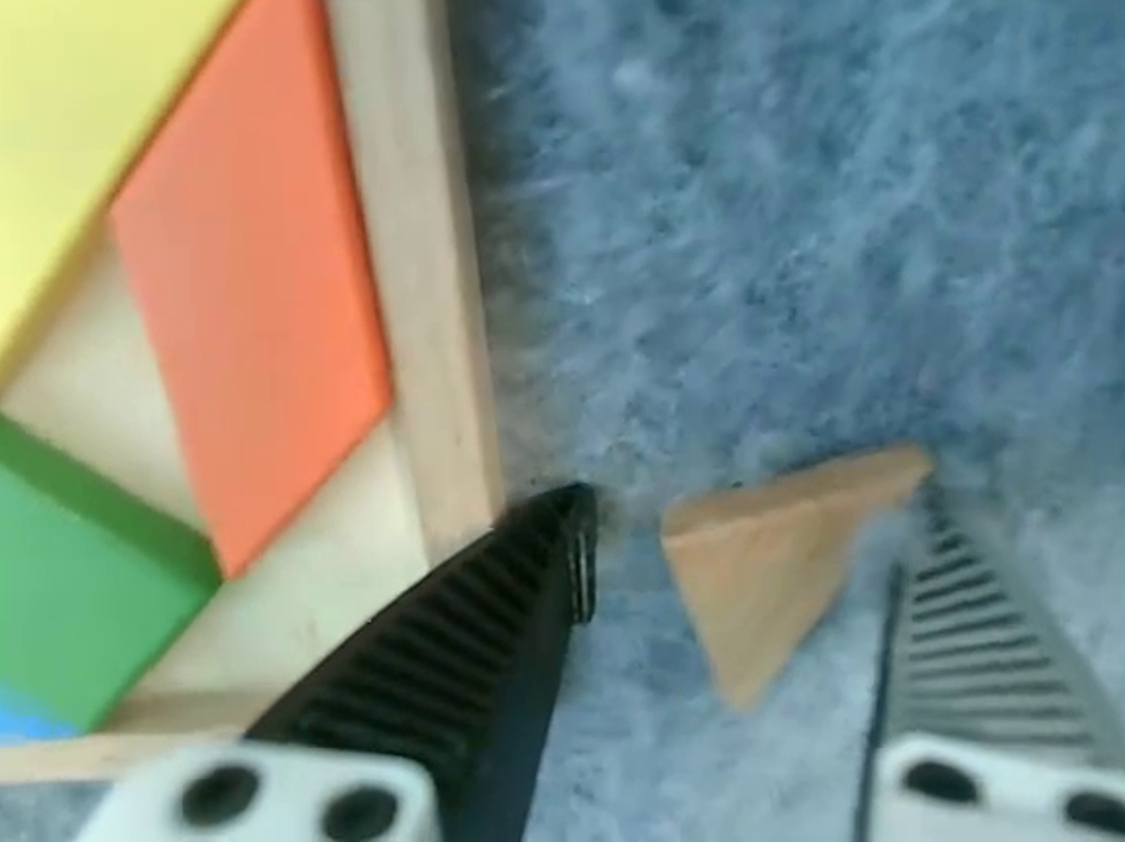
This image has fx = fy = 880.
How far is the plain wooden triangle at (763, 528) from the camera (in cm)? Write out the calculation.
True size ≈ 2.0 cm
Endpoints: (717, 493), (840, 587)
Size in the image = √((840 − 717)² + (587 − 493)²) = 155 px
Distance = focal length × true size / size in the image = 880 × 2.0 / 155 = 11.4 cm
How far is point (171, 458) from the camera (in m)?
0.113
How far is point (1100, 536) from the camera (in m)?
0.117
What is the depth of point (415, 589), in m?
0.100
